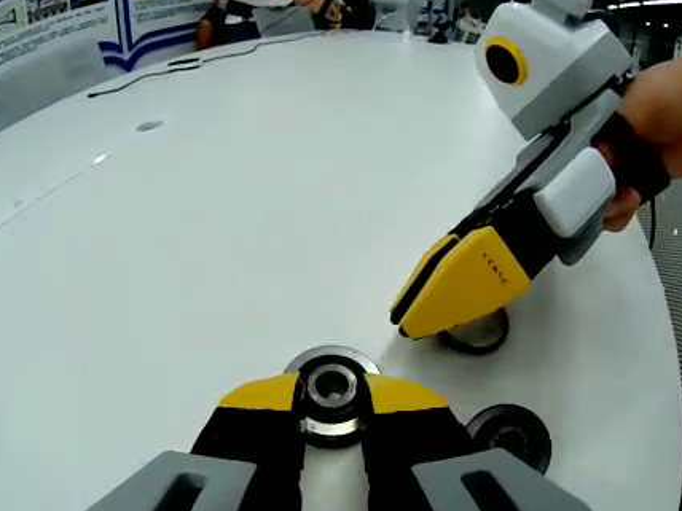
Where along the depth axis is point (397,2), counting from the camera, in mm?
Around 1935 mm.

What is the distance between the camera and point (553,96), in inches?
Depth: 4.9 in.

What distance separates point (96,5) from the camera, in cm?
Approximately 117.9 cm.

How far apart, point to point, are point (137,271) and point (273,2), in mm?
Roughly 1454 mm in a straight line.

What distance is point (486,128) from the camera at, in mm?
394 mm from the camera.

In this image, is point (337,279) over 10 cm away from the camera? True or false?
true

